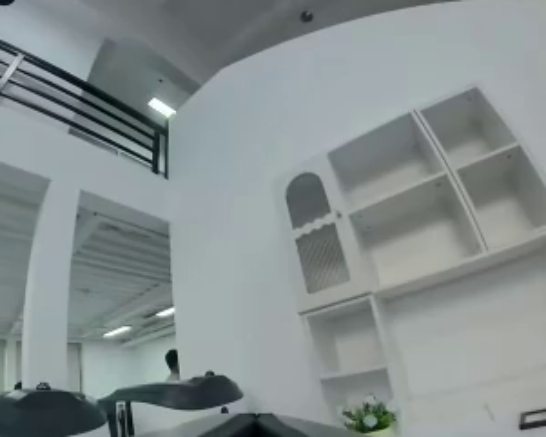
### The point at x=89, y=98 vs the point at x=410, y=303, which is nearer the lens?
the point at x=410, y=303

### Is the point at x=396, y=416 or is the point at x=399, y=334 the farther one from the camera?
the point at x=399, y=334

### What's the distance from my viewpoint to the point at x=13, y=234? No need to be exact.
198 centimeters

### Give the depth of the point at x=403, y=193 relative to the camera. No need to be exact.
99 centimeters

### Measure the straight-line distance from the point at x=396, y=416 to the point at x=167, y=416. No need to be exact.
80 centimeters

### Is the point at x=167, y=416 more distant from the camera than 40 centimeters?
yes

